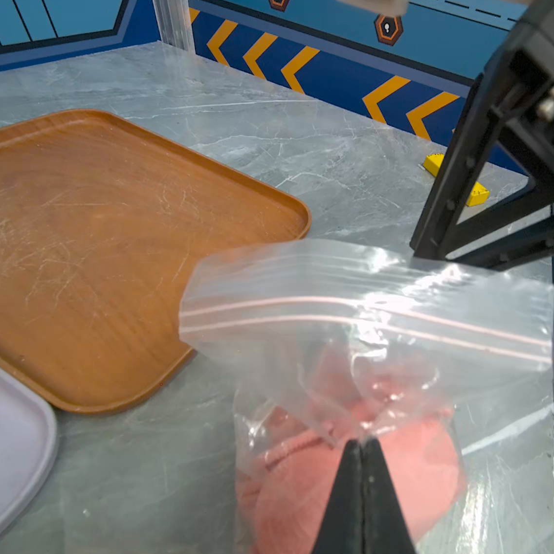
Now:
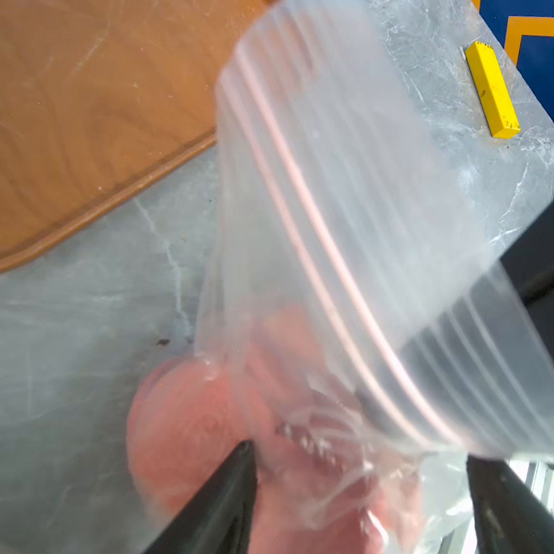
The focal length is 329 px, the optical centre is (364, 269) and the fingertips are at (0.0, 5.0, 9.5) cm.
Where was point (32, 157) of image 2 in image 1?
[155, 332]
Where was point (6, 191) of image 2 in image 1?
[145, 354]
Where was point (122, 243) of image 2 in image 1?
[210, 366]
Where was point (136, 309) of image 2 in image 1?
[224, 406]
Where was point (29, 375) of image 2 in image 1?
[164, 466]
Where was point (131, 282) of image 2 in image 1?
[219, 389]
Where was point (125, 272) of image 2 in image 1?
[215, 383]
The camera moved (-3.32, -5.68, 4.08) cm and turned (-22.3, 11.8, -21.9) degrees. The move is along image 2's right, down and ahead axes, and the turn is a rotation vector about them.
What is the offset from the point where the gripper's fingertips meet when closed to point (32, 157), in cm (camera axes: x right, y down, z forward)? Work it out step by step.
Same point in image 1: (155, 332)
Lens distortion: small, but non-square pixels can throw off triangulation
Depth ≈ 13.1 cm
Right of the camera ≈ -13.3 cm
Down from the camera ≈ -4.2 cm
From the fingertips = (right, down, depth) − fingertips = (-13.3, -4.2, 13.1) − (0.0, 5.0, 9.5) = (-13.3, -9.2, 3.6) cm
Between the fingers? no
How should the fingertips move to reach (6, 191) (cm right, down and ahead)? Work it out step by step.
Same point in image 1: (145, 354)
Lens distortion: small, but non-square pixels can throw off triangulation
Depth ≈ 12.4 cm
Right of the camera = (x − centre x) × depth / focal length = (6 − 364) × 12.4 / 329 = -13.5 cm
Down from the camera = (y − centre y) × depth / focal length = (191 − 269) × 12.4 / 329 = -2.9 cm
From the fingertips = (right, down, depth) − fingertips = (-13.5, -2.9, 12.4) − (0.0, 5.0, 9.5) = (-13.5, -7.9, 2.9) cm
Between the fingers? no
